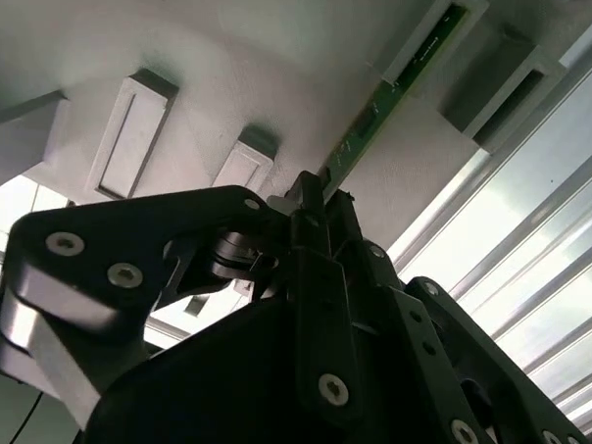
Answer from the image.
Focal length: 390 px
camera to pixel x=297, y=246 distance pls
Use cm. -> 10.7 centimetres.
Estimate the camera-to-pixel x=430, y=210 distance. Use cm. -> Depth: 18.9 centimetres.
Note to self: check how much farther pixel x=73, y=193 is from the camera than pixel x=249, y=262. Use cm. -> 6.9 centimetres behind.
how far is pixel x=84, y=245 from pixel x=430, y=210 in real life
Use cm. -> Close to 15.7 centimetres.
